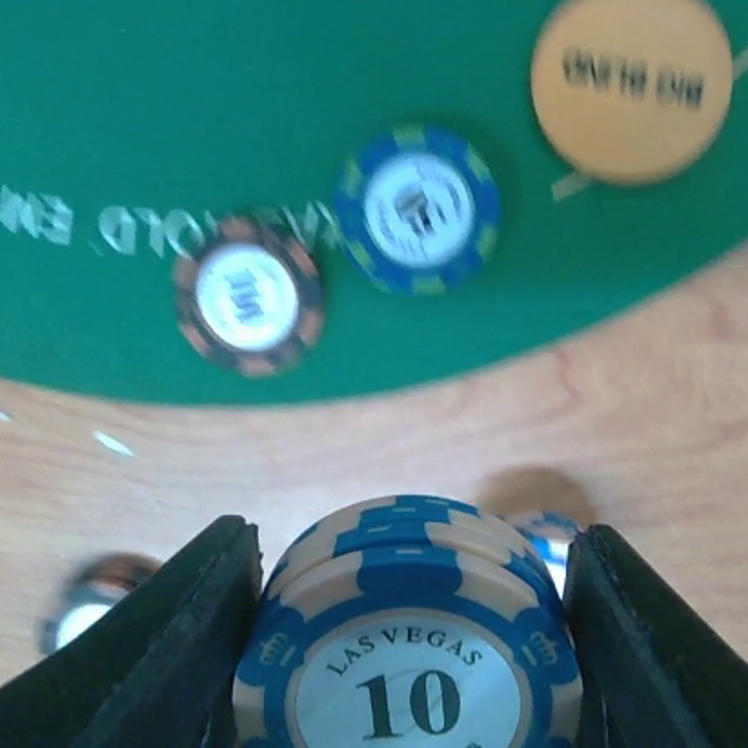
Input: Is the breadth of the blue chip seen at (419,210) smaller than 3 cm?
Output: nope
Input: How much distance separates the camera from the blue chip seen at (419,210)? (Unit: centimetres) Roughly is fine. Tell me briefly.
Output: About 18 cm.
